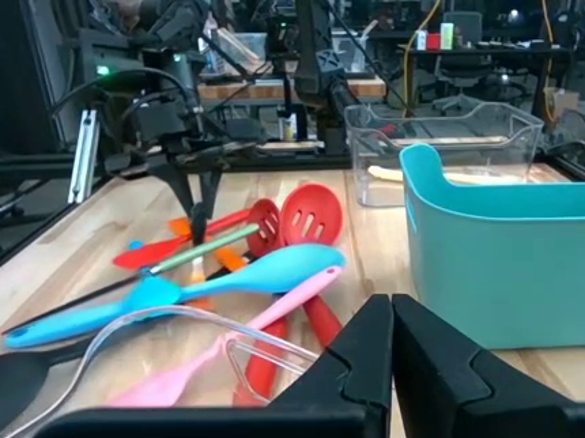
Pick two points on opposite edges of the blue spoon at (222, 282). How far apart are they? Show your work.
Actual size ≈ 26.6 cm
Edges: (16, 329), (343, 256)
Apparent size = √((343 − 16)² + (329 − 256)²) = 335 px
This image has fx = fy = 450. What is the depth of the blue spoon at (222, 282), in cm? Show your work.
Depth = focal length × actual size ÷ apparent size = 450 × 26.6 ÷ 335 = 35.7 cm
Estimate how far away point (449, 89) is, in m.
3.656
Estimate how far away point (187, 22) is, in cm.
50.5
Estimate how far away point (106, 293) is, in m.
0.388
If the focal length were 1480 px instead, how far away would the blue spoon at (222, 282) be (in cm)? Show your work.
Depth = focal length × actual size ÷ apparent size = 1480 × 26.6 ÷ 335 = 117.5 cm
